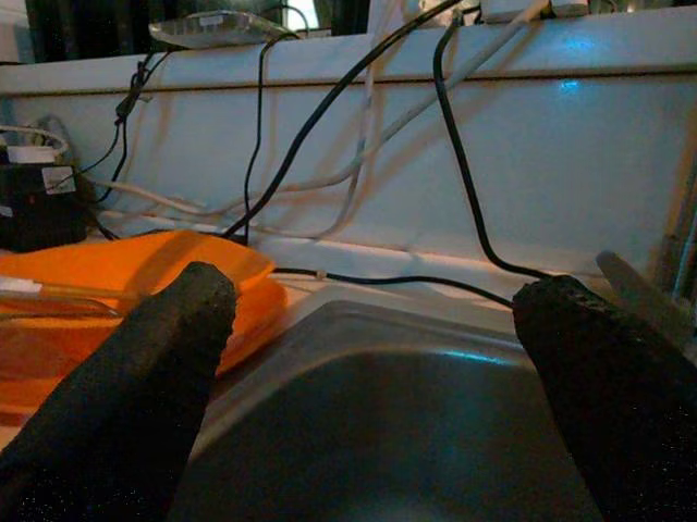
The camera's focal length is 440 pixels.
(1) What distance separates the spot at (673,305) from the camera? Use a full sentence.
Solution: The spot at (673,305) has a depth from the camera of 0.270 m.
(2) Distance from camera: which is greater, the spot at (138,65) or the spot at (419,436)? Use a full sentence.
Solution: Given the spot at (138,65) and the spot at (419,436), the farther one from the lens is the spot at (138,65).
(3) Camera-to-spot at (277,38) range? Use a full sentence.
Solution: In camera coordinates, the spot at (277,38) has a depth of 0.415 m.
